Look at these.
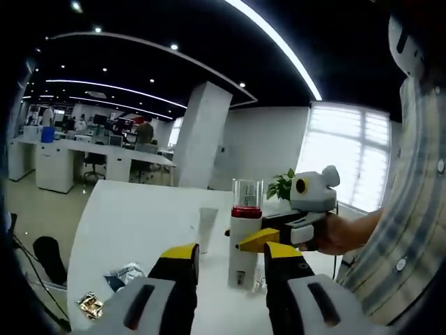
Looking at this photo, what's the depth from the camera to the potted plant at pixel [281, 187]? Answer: Estimated at 1.14 metres.
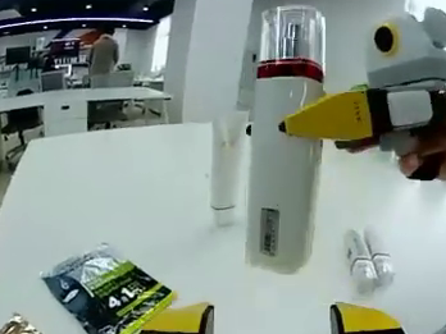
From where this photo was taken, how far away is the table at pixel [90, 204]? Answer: Maybe 0.47 metres.
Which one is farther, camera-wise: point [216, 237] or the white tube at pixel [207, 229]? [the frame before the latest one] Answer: That's point [216, 237].
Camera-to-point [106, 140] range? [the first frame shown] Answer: Close to 2.66 metres.
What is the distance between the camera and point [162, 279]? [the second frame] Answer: It's roughly 0.31 metres from the lens.
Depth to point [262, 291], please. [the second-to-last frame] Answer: Looks like 0.32 metres.
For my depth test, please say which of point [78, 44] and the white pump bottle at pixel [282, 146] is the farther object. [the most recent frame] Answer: That's point [78, 44].
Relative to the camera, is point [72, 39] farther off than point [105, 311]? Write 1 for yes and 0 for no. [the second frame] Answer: 1
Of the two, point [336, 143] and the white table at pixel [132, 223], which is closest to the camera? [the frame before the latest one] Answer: The closer one is the white table at pixel [132, 223].
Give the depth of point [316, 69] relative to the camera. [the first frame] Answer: Roughly 1.59 metres.
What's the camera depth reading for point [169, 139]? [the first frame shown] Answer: It's 5.39 metres away.
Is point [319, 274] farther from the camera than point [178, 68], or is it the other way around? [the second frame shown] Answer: Farther: point [178, 68]
